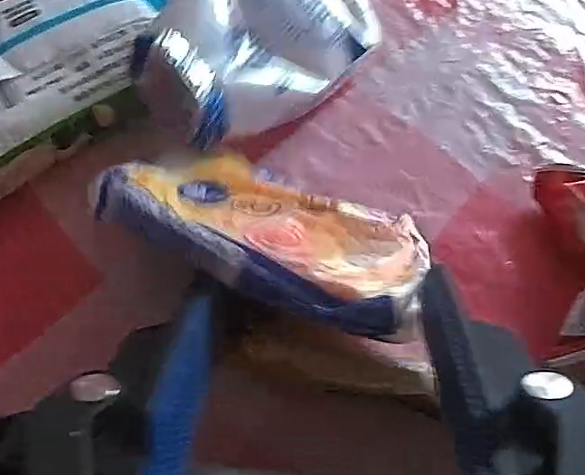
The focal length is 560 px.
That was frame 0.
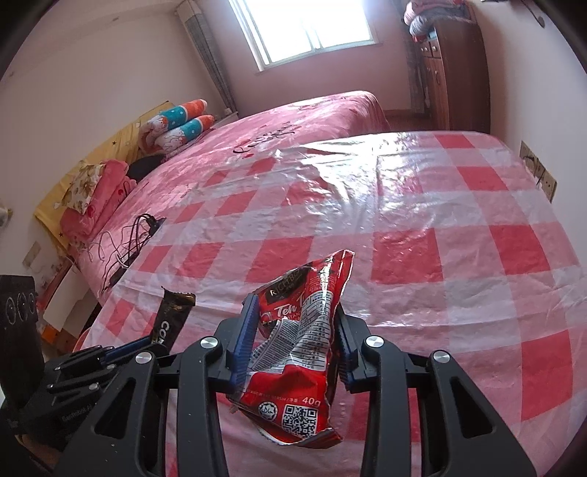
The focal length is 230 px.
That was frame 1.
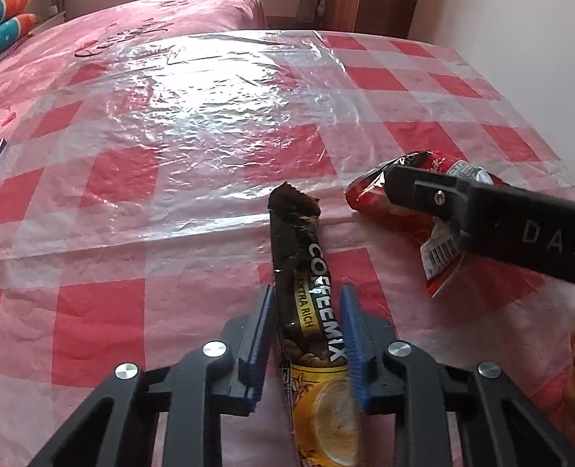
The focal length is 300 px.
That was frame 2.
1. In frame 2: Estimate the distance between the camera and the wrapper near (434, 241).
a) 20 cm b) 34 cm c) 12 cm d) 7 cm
c
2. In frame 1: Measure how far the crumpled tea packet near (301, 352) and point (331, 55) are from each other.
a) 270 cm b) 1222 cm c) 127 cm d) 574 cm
a
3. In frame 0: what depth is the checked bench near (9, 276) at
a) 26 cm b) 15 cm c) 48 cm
b
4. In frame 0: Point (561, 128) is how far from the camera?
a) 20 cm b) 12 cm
a
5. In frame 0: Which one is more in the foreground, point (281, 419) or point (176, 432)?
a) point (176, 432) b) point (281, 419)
a
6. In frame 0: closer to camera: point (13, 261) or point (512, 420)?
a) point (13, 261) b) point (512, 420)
b
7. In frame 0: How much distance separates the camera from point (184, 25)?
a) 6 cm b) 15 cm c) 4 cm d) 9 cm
b
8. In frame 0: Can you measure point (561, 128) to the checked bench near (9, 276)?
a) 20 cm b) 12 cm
a
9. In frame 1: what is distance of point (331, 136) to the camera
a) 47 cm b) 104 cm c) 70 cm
c
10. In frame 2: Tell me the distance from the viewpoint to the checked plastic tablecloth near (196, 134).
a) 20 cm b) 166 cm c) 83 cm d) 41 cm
a
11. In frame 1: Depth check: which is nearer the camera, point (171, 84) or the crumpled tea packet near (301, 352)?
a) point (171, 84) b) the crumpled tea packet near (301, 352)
b
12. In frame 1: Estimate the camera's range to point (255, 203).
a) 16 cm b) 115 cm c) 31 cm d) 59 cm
c
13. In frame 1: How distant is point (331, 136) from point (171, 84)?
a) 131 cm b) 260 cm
b
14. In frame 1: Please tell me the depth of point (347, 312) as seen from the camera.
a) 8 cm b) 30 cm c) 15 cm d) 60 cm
c
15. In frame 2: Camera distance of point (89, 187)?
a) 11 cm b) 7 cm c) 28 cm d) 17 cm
d
